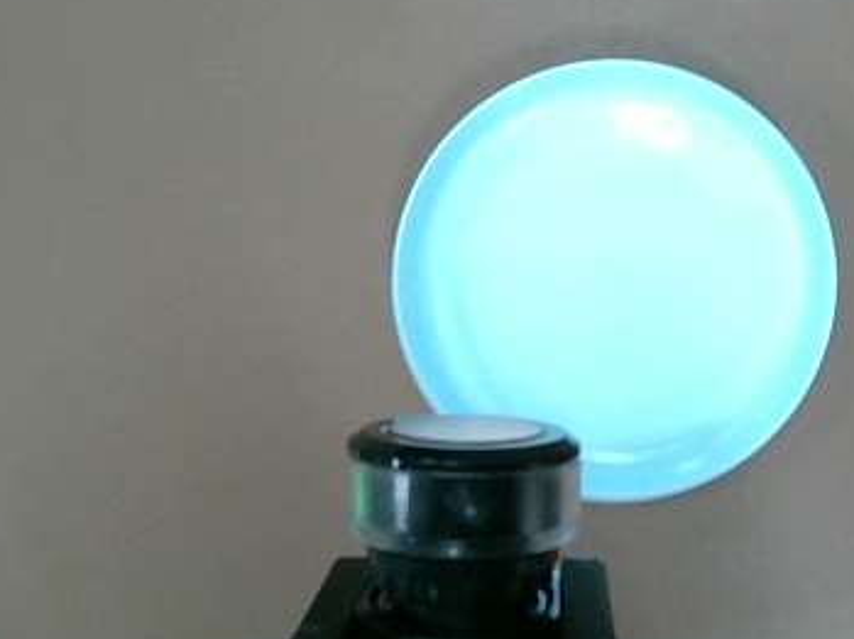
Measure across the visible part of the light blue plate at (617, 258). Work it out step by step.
Actual size ≈ 18.5 cm
Edges: (430, 162), (811, 383)
Size in pixels = √((811 - 430)² + (383 - 162)²) = 440 px
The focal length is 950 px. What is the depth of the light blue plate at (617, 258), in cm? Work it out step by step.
Distance = focal length × actual size / size in pixels = 950 × 18.5 / 440 = 39.9 cm
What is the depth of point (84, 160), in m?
0.434
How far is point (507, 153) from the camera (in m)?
0.409
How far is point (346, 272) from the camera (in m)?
0.427
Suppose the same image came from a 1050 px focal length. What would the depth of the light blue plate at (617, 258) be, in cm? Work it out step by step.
Distance = focal length × actual size / size in pixels = 1050 × 18.5 / 440 = 44.1 cm
